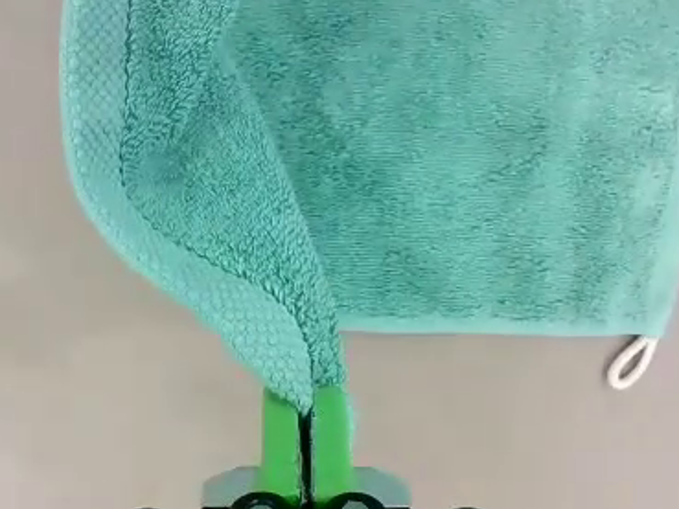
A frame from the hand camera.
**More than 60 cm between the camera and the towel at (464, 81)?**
no

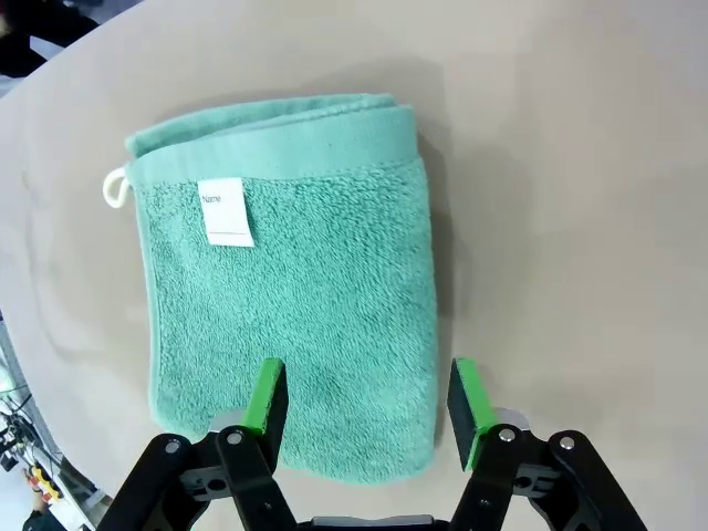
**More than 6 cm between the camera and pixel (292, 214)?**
yes

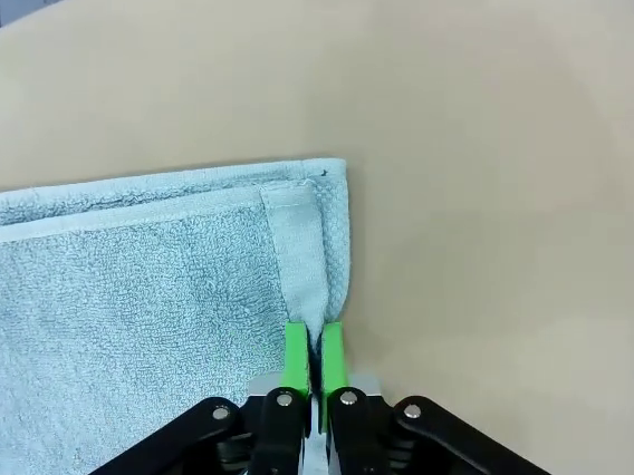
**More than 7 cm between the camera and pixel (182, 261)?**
yes

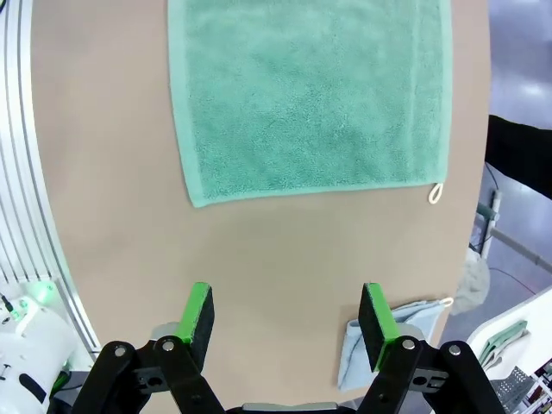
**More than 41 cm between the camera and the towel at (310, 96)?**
no

